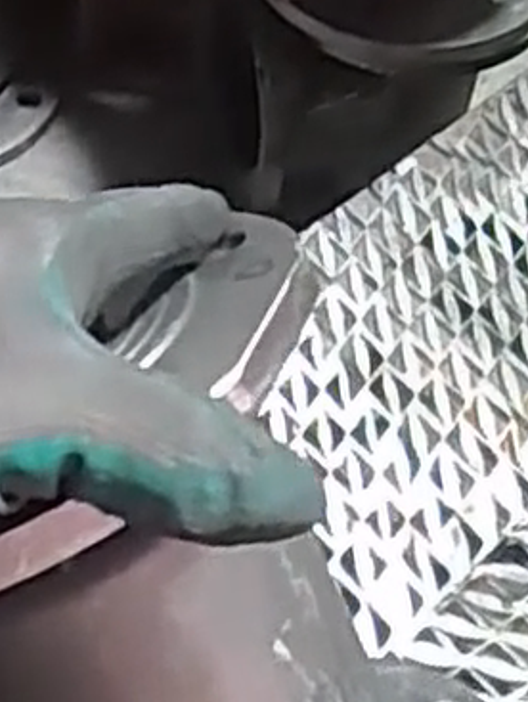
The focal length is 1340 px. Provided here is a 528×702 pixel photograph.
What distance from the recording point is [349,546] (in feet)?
1.927

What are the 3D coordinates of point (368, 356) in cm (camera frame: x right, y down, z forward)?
(4.9, 0.2, 63.9)

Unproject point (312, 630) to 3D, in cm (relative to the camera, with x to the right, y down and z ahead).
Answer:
(1.3, 7.5, 37.9)

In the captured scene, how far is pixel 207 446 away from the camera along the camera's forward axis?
0.920 feet

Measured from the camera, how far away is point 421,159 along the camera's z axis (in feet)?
2.283

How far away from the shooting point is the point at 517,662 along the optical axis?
566 mm

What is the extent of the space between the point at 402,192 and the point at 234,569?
364mm

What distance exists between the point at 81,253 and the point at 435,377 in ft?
1.125

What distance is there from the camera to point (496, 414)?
62.3 cm

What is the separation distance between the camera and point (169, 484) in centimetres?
27.4

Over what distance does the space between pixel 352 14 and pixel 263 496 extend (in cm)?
52.7

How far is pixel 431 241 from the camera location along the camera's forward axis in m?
0.670

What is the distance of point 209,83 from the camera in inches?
37.11

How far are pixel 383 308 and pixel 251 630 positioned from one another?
1.027ft

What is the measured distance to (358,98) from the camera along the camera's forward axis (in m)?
0.797

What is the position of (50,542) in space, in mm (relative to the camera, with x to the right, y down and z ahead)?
(-45, 40, 290)
